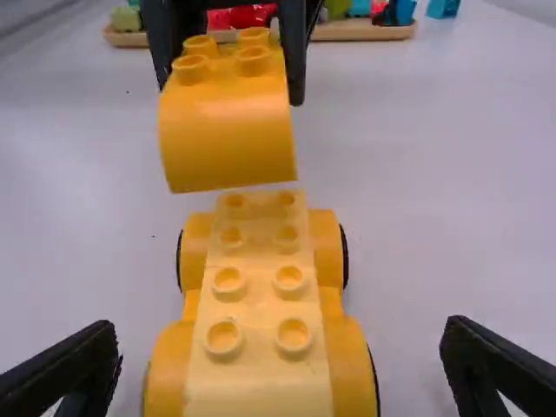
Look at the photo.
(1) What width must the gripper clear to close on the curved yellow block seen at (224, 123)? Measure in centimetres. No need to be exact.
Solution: Around 3 centimetres, I'd say.
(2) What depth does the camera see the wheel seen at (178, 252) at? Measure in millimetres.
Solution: Estimated at 125 millimetres.
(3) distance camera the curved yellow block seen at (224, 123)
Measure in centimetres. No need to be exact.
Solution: Approximately 8 centimetres.
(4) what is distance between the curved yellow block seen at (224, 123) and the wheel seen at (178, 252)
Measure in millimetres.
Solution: I get 65 millimetres.
